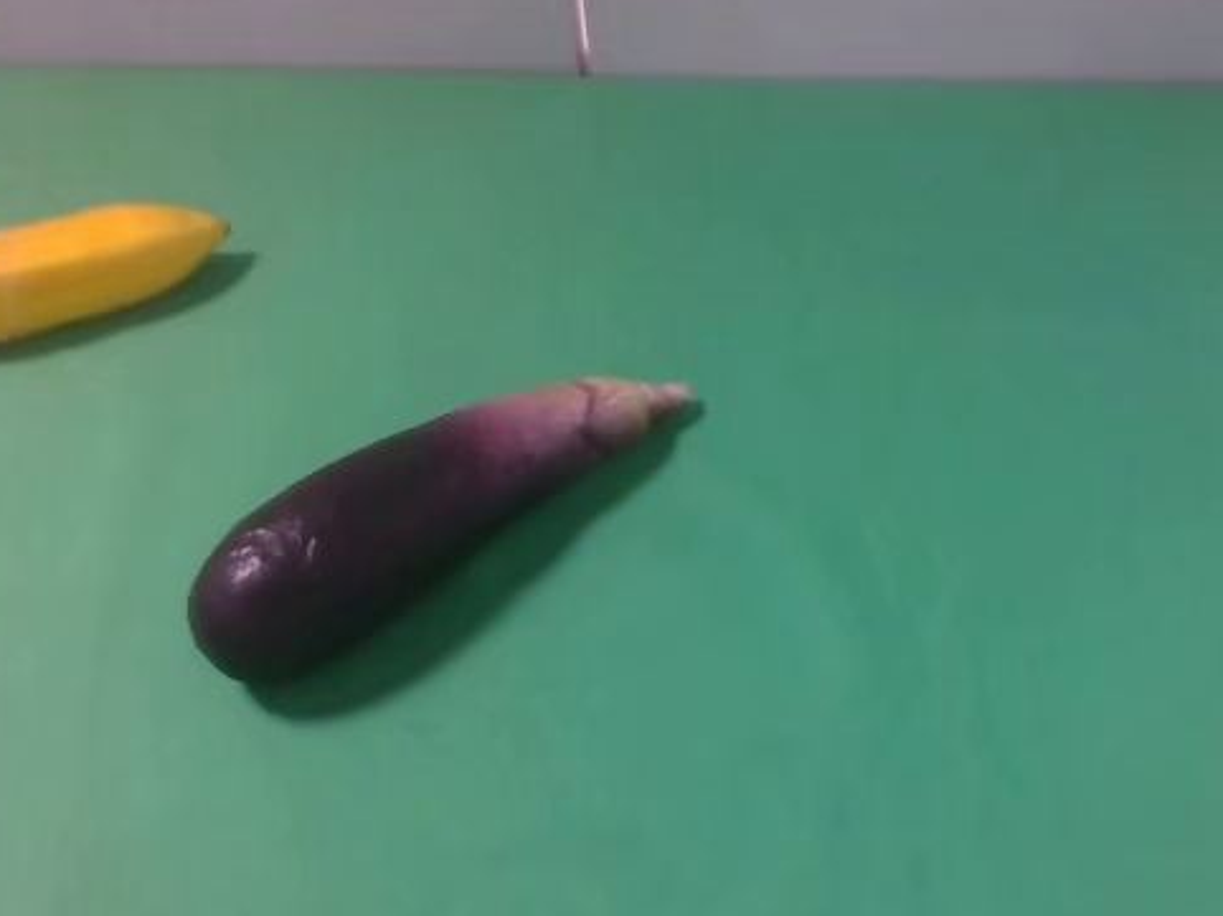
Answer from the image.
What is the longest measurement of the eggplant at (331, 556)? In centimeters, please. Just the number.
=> 15.1
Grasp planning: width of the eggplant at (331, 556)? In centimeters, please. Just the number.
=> 4.0
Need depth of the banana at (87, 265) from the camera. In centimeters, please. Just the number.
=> 52.3
